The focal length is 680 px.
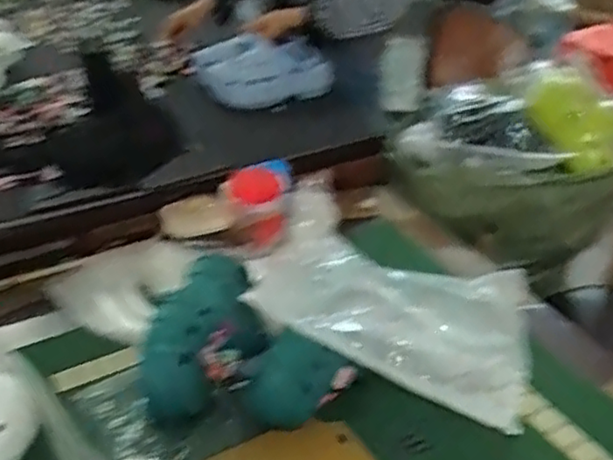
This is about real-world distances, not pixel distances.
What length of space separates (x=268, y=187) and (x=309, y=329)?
420 millimetres

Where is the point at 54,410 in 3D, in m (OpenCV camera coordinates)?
(-0.305, 0.219, 0.814)

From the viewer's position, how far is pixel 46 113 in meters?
1.323

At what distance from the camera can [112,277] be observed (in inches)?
43.92

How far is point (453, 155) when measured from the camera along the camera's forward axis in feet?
4.204

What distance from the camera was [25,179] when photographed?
3.693 feet

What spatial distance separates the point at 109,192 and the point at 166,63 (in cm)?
51.7

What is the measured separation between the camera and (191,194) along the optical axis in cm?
118.2

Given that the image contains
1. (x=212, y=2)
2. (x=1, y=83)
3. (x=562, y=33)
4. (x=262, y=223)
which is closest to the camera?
(x=262, y=223)

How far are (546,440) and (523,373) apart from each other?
112 mm

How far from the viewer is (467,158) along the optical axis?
4.174 ft

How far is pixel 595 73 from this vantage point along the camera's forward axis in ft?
4.411

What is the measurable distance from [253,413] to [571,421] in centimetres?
39.8

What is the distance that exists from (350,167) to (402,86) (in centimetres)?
128.6

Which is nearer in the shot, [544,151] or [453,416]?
[453,416]

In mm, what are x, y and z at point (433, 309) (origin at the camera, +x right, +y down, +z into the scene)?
(179, 112, 960)

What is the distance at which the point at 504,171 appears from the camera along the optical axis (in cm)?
125.7

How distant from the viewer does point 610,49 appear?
240.2 centimetres

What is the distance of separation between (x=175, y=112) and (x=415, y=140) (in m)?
0.479

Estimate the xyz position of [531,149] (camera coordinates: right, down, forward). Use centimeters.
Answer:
(41.9, -15.1, 127.1)

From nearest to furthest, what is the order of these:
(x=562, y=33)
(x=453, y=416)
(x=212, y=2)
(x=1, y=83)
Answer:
(x=453, y=416) < (x=1, y=83) < (x=212, y=2) < (x=562, y=33)

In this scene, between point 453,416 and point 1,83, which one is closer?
point 453,416
